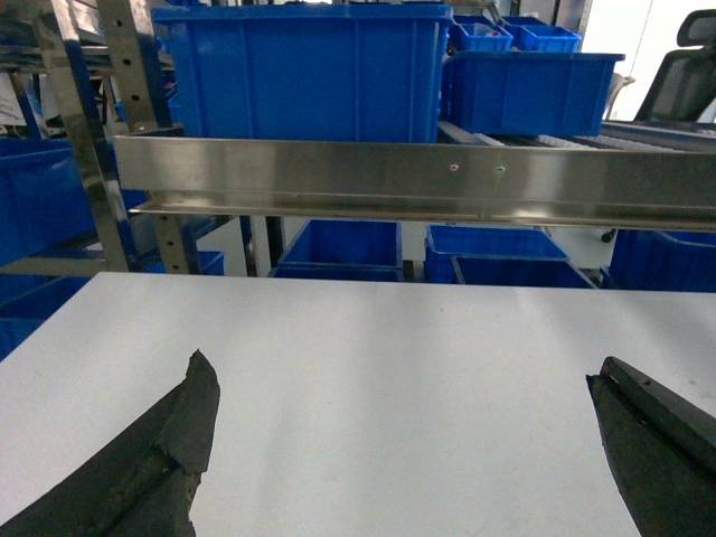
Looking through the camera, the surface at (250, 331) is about 53 cm away.
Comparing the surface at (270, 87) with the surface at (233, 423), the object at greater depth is the surface at (270, 87).
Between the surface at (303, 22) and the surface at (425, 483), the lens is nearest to the surface at (425, 483).
